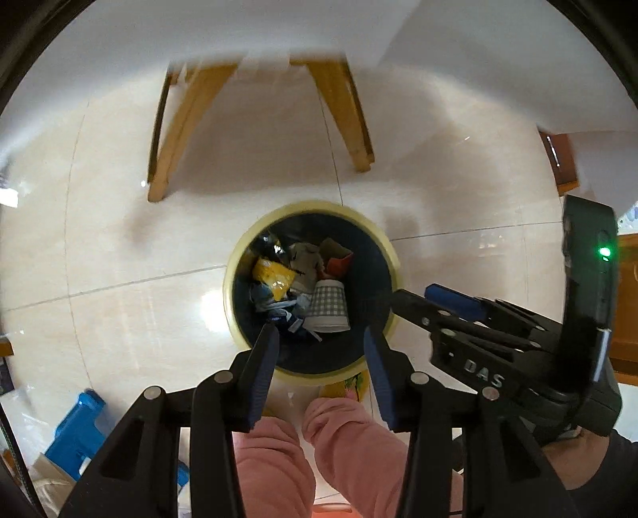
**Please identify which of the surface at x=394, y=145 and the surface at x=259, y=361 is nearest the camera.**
The surface at x=259, y=361.

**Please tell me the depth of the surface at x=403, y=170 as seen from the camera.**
60.4 cm.

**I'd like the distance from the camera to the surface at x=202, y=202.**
49.1 cm.

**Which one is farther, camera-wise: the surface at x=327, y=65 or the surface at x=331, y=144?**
The surface at x=331, y=144.

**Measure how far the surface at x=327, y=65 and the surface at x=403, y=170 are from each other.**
45.5 cm.

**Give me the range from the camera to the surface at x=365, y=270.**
39.1 cm.

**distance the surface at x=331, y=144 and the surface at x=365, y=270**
36.0 cm.

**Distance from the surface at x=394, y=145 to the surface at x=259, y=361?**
68.3 cm.

